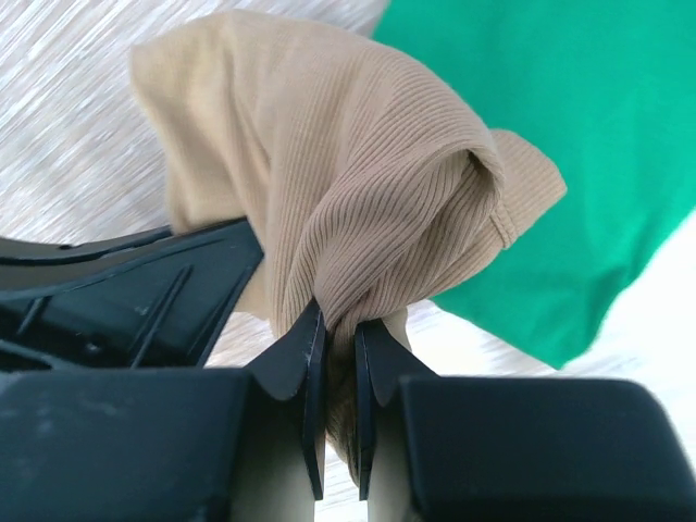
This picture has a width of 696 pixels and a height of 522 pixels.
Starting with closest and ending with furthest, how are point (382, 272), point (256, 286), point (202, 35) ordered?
point (382, 272), point (202, 35), point (256, 286)

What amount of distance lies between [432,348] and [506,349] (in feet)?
0.140

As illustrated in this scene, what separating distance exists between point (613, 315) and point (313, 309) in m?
0.185

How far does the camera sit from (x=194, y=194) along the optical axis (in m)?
0.167

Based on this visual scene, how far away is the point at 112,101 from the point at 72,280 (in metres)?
0.168

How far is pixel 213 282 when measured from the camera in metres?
0.173

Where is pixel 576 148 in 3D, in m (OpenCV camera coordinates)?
(0.105, -0.052, 0.195)

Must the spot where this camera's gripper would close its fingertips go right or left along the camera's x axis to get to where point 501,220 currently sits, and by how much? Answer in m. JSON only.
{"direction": "right", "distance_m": 0.048}

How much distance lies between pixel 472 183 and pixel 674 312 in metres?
0.178

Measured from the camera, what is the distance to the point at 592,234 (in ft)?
0.659

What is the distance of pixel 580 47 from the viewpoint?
0.186 metres

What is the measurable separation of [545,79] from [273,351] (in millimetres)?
177

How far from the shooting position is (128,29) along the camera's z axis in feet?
0.818

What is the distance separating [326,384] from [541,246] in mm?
145

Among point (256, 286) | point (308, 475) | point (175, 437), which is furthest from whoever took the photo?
point (256, 286)

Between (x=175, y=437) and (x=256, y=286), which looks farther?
(x=256, y=286)

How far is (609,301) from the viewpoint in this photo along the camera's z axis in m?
0.205

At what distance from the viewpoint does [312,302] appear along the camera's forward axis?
133 mm

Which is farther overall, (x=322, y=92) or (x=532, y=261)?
(x=532, y=261)

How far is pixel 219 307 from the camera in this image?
0.177m

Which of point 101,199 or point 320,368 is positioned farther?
point 101,199

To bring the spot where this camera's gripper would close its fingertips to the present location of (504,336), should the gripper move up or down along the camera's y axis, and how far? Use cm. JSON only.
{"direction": "down", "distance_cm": 2.3}

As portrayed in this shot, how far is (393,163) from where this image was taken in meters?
0.116

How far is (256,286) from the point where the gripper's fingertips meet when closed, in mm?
50

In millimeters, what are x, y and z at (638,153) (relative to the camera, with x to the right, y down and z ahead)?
(130, -48, 189)

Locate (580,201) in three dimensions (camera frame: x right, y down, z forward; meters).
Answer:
(0.108, -0.028, 0.199)

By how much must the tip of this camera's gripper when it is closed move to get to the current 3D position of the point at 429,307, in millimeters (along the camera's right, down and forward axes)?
(50, 10, 102)
